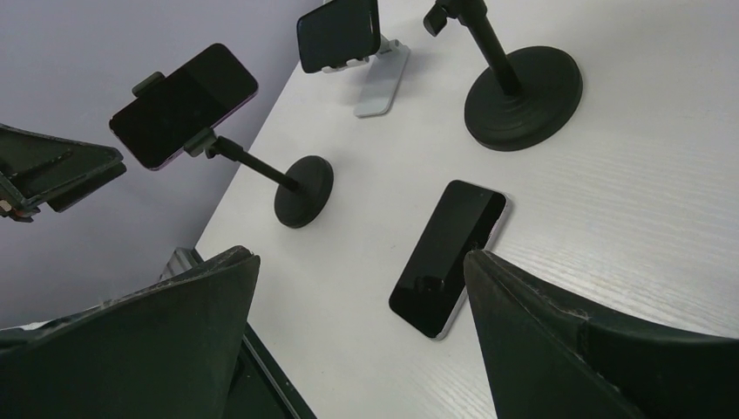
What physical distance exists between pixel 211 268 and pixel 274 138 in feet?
2.00

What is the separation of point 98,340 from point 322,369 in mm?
382

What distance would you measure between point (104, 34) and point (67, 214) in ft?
1.01

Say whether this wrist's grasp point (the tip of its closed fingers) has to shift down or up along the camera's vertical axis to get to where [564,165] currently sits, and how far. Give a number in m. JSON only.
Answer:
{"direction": "up", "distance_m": 0.055}

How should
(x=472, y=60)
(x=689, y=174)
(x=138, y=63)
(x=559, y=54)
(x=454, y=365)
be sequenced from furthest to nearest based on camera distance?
1. (x=138, y=63)
2. (x=472, y=60)
3. (x=559, y=54)
4. (x=454, y=365)
5. (x=689, y=174)

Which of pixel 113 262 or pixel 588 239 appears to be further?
pixel 113 262

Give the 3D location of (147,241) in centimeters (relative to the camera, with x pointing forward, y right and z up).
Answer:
(73.6, -43.1, -6.6)

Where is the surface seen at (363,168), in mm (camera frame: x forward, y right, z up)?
(491, -3, 51)

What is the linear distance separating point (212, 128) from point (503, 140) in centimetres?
29.7

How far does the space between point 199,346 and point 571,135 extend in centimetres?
33.5

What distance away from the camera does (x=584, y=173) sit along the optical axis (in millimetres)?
307

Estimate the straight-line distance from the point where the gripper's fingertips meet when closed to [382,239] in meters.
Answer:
0.28

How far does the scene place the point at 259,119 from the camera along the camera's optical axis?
0.80m

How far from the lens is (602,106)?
318 mm

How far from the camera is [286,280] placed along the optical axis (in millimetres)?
509

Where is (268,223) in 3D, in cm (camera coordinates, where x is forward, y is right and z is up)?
(59.4, -15.4, -2.5)

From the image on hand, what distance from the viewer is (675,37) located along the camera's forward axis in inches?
11.83

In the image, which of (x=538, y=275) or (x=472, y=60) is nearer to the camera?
(x=538, y=275)

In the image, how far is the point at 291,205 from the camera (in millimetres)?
545

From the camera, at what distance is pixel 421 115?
0.46 m

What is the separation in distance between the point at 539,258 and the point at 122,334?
0.989 feet

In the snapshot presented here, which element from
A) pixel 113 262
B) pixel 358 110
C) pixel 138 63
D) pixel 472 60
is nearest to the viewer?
pixel 472 60

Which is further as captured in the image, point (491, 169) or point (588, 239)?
point (491, 169)

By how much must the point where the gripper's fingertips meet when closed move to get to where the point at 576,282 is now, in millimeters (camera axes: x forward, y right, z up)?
(131, 160, -38)

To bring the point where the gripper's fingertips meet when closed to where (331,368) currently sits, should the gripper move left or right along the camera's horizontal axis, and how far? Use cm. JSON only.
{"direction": "left", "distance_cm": 3.5}

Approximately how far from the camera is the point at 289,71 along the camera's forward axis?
0.81 meters

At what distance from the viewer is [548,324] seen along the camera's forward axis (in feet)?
0.27
